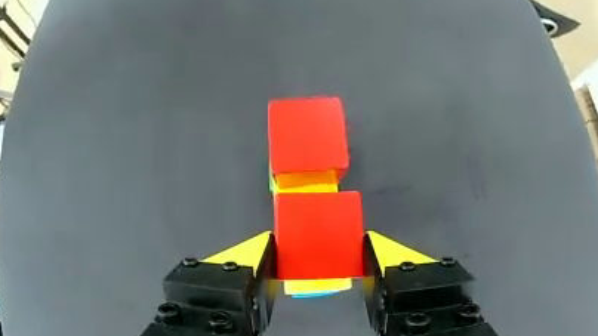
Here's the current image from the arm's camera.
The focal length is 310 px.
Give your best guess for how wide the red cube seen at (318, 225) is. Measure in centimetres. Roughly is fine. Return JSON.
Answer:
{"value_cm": 3}
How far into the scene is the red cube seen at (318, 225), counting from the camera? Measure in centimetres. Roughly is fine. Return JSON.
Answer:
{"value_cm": 10}
